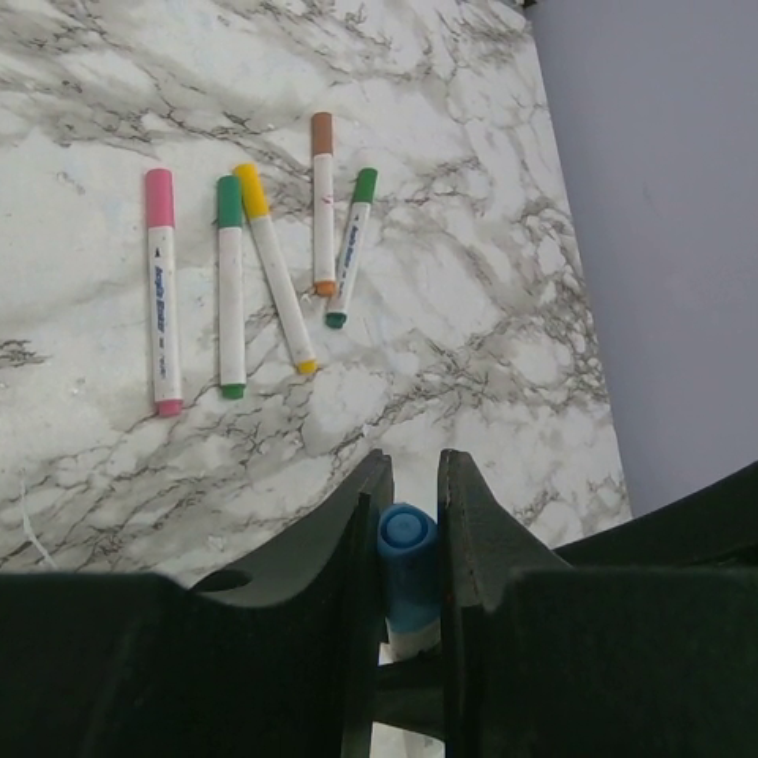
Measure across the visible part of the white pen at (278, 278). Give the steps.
Actual size ≈ 12.3 cm
Edge pixels: (242, 164), (309, 374)
Apparent size = sqrt((309 - 242)^2 + (374 - 164)^2) = 220 px
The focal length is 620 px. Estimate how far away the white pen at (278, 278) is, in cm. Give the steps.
Depth = focal length * actual size / apparent size = 620 * 12.3 / 220 = 34.7 cm
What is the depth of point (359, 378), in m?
0.402
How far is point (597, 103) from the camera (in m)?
0.700
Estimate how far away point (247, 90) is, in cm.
36.7
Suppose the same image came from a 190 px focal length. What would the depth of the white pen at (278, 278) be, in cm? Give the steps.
Depth = focal length * actual size / apparent size = 190 * 12.3 / 220 = 10.6 cm
